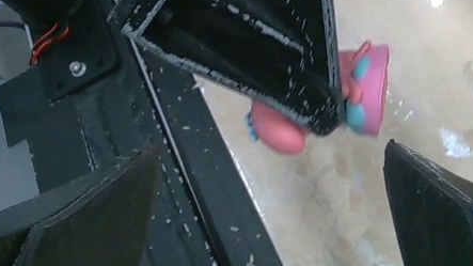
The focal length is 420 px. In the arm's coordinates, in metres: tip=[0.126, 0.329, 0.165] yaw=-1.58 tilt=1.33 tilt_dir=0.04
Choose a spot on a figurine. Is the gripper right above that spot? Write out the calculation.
Figurine: pixel (363, 65)
Going straight down, the gripper lands at: (320, 223)
Gap right in the picture ≈ 0.036 m
Gap up in the picture ≈ 0.030 m
Picture right, in the arm's axes = (cos(yaw), sin(yaw)) = (cos(-1.58), sin(-1.58)) = (-0.009, -1.000)
Picture up, in the arm's axes = (-sin(yaw), cos(yaw)) = (1.000, -0.009)
Move = gap right × picture right + gap up × picture up = 0.036 × (-0.009, -1.000) + 0.030 × (1.000, -0.009) = (0.030, -0.036) m
New position = tip + move = (0.126, 0.329) + (0.030, -0.036) = (0.156, 0.293) m
Distance to move = √(0.030² + (-0.036)²) = 0.047 m
Lined up (within 0.02 m)? 0.047 ≥ 0.02, so no
